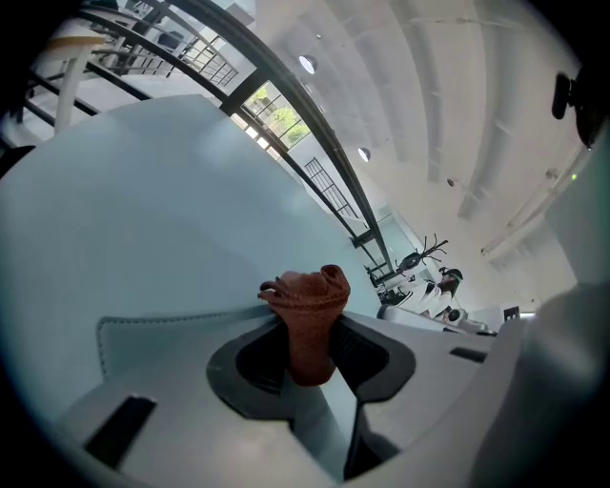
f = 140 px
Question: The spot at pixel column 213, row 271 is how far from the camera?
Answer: Roughly 0.105 metres

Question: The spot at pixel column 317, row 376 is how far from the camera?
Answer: Roughly 0.084 metres

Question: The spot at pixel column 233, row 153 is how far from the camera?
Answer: Roughly 0.242 metres

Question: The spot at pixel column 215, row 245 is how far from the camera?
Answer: Roughly 0.120 metres

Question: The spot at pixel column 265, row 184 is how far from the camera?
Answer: Roughly 0.296 metres

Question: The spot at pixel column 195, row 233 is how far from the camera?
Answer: Roughly 0.107 metres

